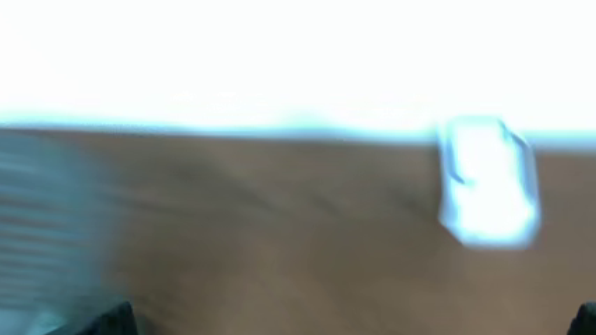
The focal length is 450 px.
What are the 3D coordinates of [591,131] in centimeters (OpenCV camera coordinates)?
(41.1, -5.0, 59.2)

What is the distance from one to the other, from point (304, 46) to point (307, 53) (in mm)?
11

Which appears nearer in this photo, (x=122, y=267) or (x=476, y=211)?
(x=476, y=211)

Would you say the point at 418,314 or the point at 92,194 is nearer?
the point at 418,314

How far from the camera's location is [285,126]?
24.92 inches

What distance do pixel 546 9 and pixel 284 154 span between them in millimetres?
356

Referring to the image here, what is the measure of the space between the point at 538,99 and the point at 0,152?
707 mm

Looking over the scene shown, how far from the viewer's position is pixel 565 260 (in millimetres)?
494

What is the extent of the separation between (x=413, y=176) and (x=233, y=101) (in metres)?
0.254

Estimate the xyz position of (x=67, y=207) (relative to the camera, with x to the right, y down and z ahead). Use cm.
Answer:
(-27.7, 4.8, 58.2)

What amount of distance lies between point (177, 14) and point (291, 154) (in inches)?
8.55

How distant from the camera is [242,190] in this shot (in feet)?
1.909

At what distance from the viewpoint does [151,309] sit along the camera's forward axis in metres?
0.499

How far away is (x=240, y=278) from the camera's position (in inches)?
20.16

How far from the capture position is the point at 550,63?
1.661 ft

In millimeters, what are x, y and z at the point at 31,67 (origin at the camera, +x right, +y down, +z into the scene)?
(-325, -123, 593)

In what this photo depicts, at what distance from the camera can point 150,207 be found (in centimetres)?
57.5

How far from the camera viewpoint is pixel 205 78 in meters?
0.579

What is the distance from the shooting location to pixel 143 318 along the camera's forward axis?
1.619 feet

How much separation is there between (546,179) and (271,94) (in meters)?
0.376

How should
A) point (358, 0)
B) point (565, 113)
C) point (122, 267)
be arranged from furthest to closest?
point (565, 113) > point (122, 267) > point (358, 0)

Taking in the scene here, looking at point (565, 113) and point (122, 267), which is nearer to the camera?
point (122, 267)

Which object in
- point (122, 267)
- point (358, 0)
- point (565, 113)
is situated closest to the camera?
point (358, 0)
